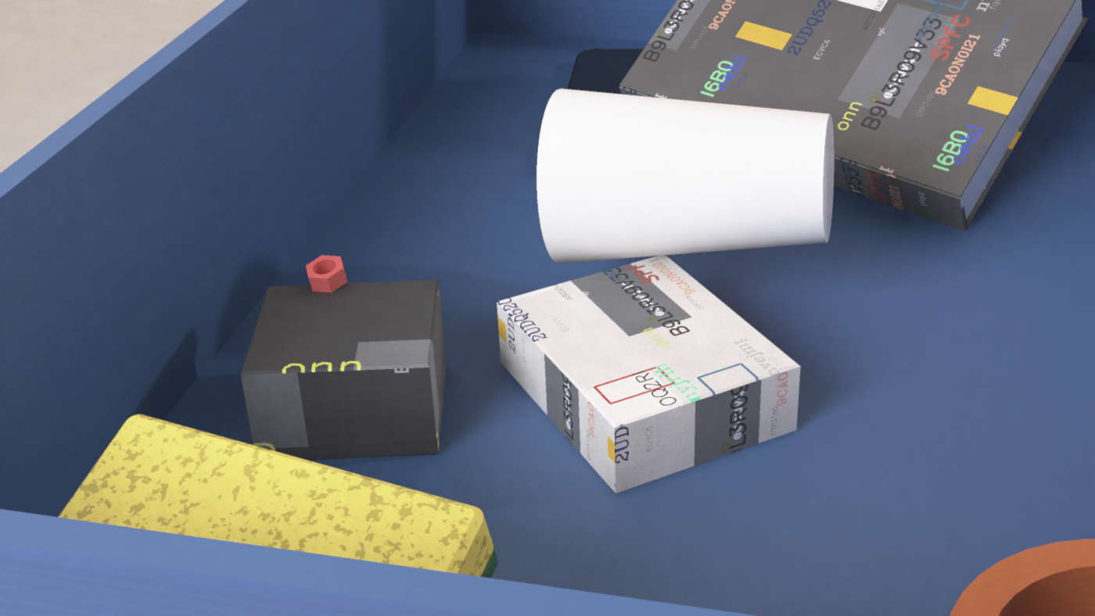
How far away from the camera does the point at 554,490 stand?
468 millimetres

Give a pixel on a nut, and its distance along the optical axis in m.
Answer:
(326, 273), 0.507 m

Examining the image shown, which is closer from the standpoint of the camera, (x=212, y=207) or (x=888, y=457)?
(x=888, y=457)

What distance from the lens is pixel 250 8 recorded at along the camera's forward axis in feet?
1.801

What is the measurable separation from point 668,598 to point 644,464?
0.055 meters

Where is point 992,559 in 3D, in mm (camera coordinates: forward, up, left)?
(431, -76, -135)

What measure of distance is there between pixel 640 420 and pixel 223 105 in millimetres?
206

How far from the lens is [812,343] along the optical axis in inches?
21.16

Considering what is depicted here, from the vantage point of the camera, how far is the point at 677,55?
676 mm

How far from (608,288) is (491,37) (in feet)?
1.149

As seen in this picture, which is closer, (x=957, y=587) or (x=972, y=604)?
(x=972, y=604)

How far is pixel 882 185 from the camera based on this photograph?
0.615 m

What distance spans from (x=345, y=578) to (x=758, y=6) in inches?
18.76

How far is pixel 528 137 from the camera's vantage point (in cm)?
70.9

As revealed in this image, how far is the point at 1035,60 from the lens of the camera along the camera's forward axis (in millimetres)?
607

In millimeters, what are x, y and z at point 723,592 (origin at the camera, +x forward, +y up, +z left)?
(423, -85, -53)

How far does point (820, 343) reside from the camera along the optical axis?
537 mm

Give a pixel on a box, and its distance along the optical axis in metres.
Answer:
[347,370], 0.468 metres

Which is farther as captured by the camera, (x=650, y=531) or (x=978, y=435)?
(x=978, y=435)
